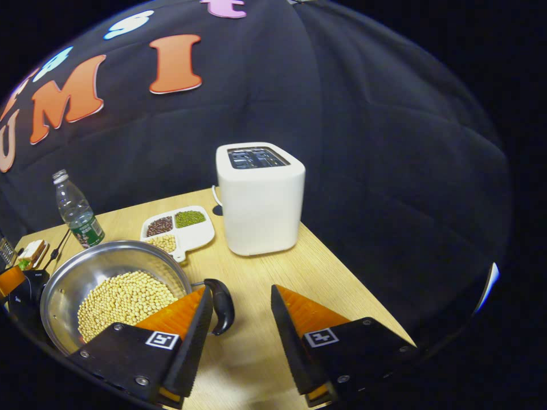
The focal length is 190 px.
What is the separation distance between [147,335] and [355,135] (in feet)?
2.34

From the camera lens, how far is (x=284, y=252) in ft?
1.03

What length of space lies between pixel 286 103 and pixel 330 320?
698mm

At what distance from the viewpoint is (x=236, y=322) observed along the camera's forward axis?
7.41 inches

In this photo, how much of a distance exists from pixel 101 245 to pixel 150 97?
509mm

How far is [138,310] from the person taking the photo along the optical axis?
157 millimetres

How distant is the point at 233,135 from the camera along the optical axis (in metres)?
0.58

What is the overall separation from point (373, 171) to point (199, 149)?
599mm

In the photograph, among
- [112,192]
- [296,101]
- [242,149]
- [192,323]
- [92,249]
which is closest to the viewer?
[192,323]

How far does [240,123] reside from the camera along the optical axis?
0.57 metres

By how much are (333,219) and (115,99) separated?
3.134 feet

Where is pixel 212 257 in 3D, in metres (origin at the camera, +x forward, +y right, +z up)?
(0.298, -0.106, -0.105)

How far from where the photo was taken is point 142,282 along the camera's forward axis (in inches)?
7.96

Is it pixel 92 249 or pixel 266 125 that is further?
pixel 266 125

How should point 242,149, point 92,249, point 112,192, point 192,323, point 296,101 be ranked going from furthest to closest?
point 296,101
point 112,192
point 242,149
point 92,249
point 192,323

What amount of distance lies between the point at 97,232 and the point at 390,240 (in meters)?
0.85

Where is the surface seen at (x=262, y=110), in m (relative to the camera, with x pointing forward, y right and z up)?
(0.568, -0.024, 0.377)

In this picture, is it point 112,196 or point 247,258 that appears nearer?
point 247,258

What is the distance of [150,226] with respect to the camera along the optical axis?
0.35 meters

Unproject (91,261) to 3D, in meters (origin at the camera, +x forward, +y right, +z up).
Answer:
(0.176, -0.299, -0.109)

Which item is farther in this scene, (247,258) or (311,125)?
(311,125)

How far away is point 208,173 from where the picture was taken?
2.007 feet

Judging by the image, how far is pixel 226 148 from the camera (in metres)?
0.36
